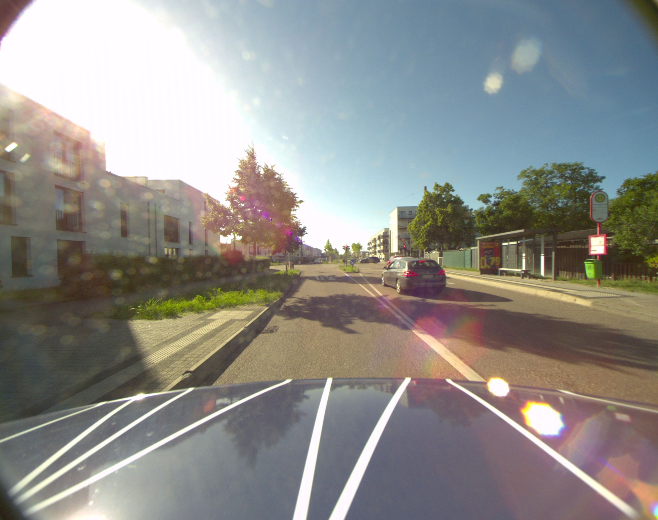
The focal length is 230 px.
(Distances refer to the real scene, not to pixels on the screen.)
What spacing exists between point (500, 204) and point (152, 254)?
1575 inches

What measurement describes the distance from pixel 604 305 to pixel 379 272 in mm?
16804

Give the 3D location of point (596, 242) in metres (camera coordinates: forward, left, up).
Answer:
(8.70, -10.01, 0.76)

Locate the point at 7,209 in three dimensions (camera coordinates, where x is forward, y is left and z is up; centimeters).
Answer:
(1035, 1445, 236)

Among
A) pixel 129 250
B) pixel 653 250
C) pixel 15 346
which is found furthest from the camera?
pixel 129 250

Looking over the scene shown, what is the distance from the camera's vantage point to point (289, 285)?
1391cm

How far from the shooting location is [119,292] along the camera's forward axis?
30.5 ft

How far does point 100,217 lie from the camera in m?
14.4

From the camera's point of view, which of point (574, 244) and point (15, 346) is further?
point (574, 244)

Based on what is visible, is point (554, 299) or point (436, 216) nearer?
point (554, 299)

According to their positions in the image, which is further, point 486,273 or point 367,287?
point 486,273

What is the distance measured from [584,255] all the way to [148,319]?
17.2 meters

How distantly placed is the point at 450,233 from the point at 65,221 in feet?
120

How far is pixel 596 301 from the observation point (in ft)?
22.5

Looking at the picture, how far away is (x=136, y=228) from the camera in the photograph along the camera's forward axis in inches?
673

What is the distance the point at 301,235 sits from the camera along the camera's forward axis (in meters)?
22.8

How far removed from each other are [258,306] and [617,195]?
1914 inches

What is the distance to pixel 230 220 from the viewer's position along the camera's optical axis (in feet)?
36.1

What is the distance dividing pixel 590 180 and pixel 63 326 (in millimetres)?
44586

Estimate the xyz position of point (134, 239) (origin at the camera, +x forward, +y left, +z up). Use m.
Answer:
(16.92, 14.34, 1.67)

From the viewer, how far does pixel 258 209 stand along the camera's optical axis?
10868 millimetres

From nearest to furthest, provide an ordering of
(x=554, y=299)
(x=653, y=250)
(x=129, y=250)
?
1. (x=554, y=299)
2. (x=653, y=250)
3. (x=129, y=250)

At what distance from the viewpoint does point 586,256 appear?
10.7 meters
